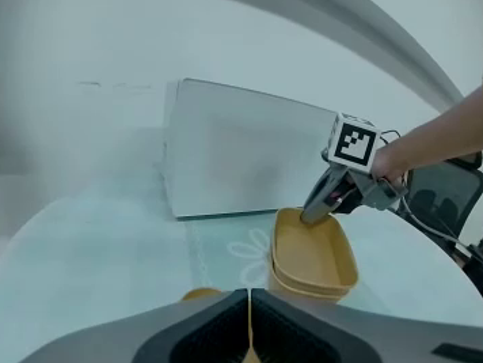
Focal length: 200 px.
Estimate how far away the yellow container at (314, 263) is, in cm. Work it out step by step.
Actual size ≈ 13.5 cm
Opposite edges: (272, 248), (354, 261)
Size in pixels = √((354 − 272)² + (261 − 248)²) = 83 px
Depth = focal length × actual size ÷ size in pixels = 200 × 13.5 ÷ 83 = 32.5 cm
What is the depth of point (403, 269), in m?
0.355
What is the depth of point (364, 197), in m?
0.309
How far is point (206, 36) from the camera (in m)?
0.573
